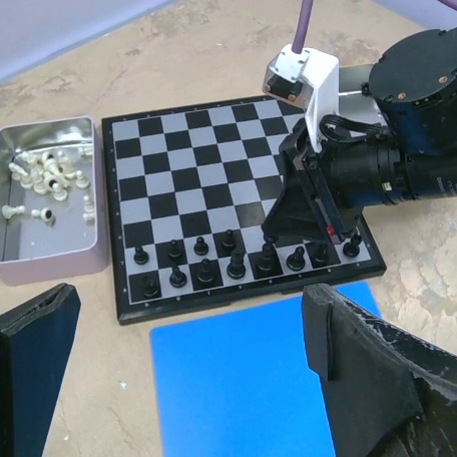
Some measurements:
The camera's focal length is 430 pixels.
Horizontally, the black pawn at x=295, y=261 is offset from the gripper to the right.
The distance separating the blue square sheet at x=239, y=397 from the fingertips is 27.8 cm.
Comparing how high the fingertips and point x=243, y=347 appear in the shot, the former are higher.
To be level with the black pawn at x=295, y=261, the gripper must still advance 18.8 cm.
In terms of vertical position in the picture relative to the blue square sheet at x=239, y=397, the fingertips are further up.
